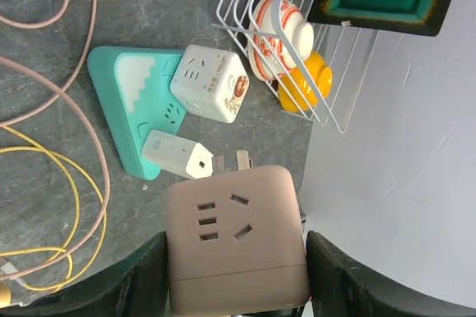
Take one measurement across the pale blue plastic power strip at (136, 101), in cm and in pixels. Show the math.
Actual size ≈ 12.5 cm
Edges: (134, 48), (141, 177)
Size in the image = √((141 - 134)² + (177 - 48)²) = 129 px
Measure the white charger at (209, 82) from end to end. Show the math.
Actual size ≈ 7.5 cm
Edges: (176, 71), (245, 94)
Size in the image = √((245 - 176)² + (94 - 71)²) = 73 px
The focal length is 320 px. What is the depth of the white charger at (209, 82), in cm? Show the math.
Depth = focal length × actual size / size in the image = 320 × 7.5 / 73 = 32.9 cm
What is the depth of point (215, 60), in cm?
31.1
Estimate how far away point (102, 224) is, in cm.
34.1
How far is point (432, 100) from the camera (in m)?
0.633
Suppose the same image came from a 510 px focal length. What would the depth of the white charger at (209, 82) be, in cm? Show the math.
Depth = focal length × actual size / size in the image = 510 × 7.5 / 73 = 52.4 cm
